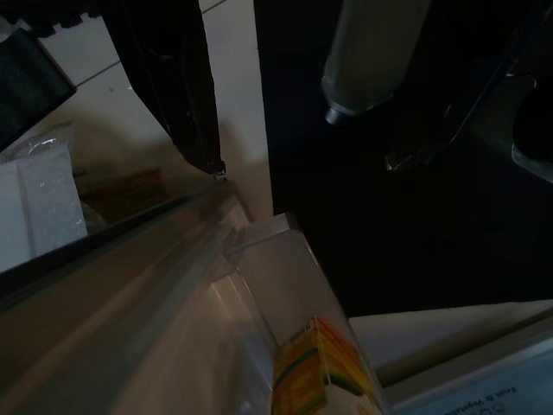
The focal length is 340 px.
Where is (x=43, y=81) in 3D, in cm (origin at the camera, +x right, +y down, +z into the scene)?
(-42.9, -24.5, 62.9)

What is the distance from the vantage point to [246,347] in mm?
345

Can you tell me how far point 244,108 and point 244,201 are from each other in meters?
0.180

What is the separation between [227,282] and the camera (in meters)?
0.350

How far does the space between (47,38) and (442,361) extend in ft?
3.352

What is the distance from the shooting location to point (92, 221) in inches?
12.95

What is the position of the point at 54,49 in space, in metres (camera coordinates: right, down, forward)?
(-0.413, -0.306, 0.634)

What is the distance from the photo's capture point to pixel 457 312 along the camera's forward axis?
0.720m

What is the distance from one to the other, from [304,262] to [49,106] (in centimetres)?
59.5

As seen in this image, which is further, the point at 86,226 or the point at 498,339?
the point at 498,339

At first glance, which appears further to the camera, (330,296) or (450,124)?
(330,296)

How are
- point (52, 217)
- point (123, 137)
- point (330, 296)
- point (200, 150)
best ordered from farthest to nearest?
point (123, 137)
point (330, 296)
point (52, 217)
point (200, 150)

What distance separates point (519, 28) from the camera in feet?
0.205

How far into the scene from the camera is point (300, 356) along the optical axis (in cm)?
32.5

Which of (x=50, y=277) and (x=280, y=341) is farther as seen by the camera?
(x=280, y=341)

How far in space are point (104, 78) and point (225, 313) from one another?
54.2 centimetres

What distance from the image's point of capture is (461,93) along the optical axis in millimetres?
74

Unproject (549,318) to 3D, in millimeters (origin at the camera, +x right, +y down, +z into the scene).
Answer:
(561, 214, 691)

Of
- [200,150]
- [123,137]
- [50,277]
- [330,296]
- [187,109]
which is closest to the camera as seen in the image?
[187,109]

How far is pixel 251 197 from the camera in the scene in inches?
26.85

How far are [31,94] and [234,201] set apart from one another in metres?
0.434

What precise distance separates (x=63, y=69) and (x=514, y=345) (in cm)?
102.5

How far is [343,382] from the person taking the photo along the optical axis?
26.8 cm
